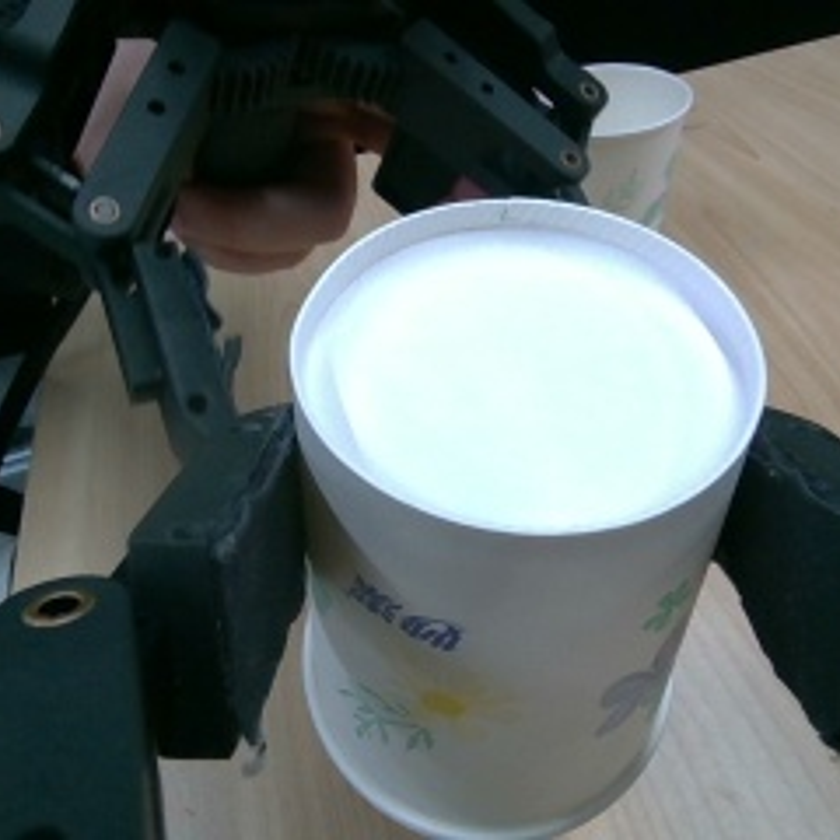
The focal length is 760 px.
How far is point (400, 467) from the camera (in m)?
0.080
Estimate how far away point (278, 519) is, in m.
0.082
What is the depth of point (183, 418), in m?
0.126
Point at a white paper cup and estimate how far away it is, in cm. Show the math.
Position in the image: (530, 365)
Endpoints: (309, 518), (719, 518)
Size in pixels = 719 − 309 = 410 px
Physical size ≈ 4.5 cm
Depth = focal length × physical size ÷ size in pixels = 760 × 4.5 ÷ 410 = 8.3 cm
